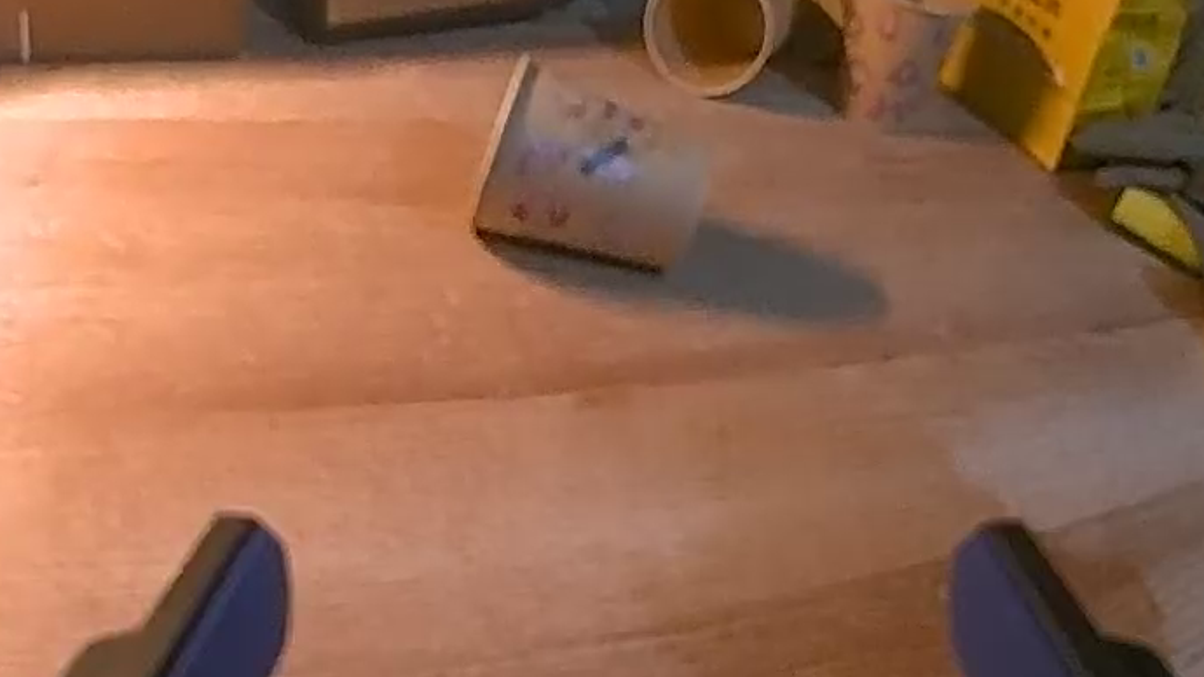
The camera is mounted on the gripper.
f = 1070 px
Question: What's the span of the small cup at (581, 170) along its longest direction, in inches? Number only.
Answer: 3

Question: Before the grasp: does the small cup at (581, 170) fit within a 0.9 inches grip aperture? Reply YES or NO.
Answer: NO.

Question: From this vantage point, how far off is the small cup at (581, 170), in inches? Number only.
Answer: 15

